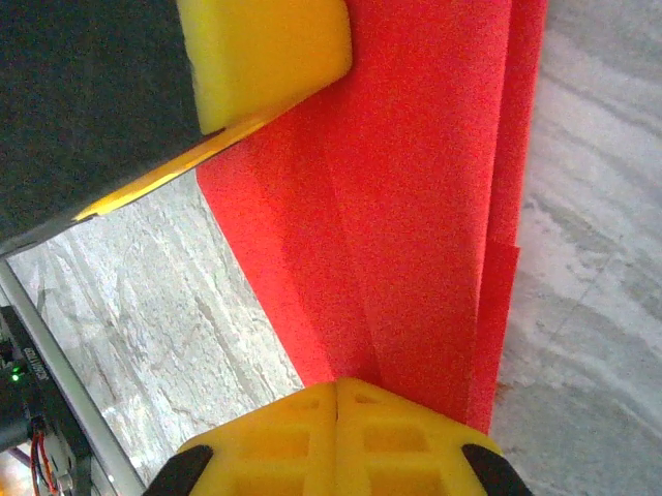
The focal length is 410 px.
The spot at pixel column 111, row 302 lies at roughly 0.200 meters from the camera.
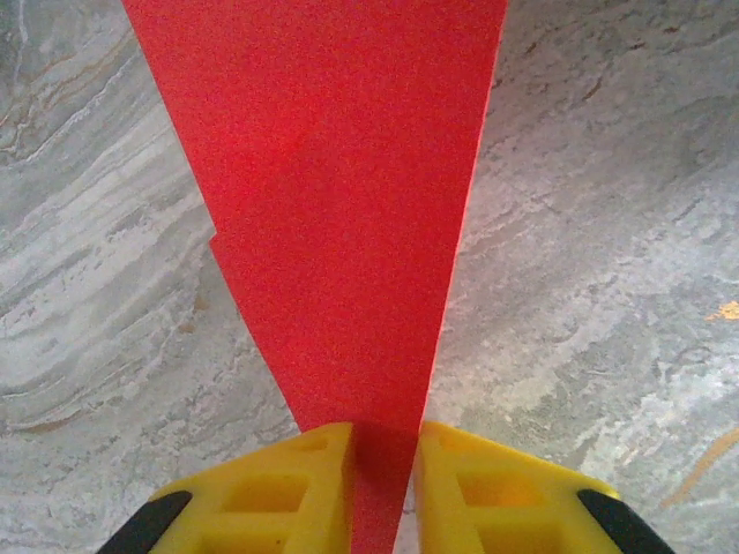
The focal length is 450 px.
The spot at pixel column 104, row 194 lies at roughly 0.129 meters from the camera.
